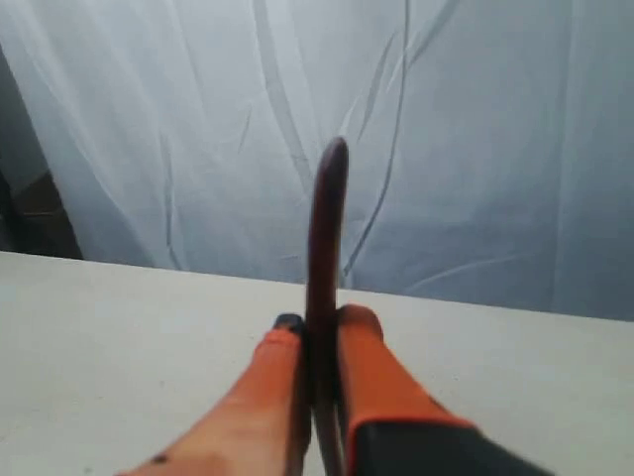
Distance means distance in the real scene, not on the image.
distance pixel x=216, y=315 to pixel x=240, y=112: 10 inches
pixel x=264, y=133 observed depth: 23 inches
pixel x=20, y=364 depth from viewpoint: 18 inches
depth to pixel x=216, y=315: 19 inches
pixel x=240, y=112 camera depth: 23 inches
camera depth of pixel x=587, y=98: 17 inches
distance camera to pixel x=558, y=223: 19 inches
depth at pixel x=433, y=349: 15 inches
